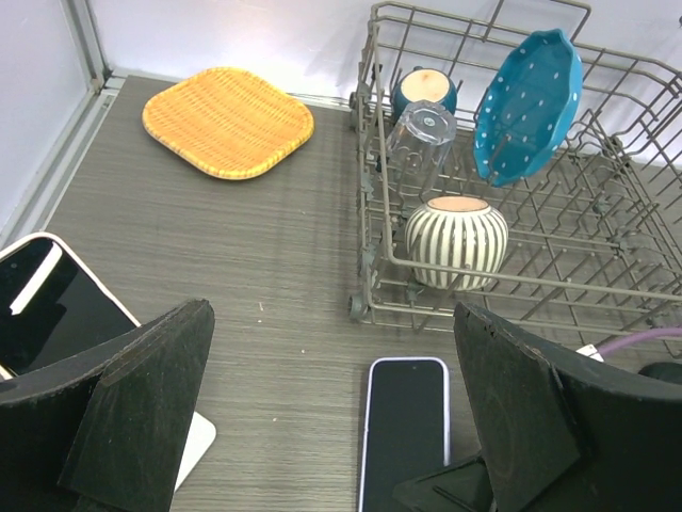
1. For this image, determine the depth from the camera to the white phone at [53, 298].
Around 0.262m.
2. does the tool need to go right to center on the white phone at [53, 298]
No.
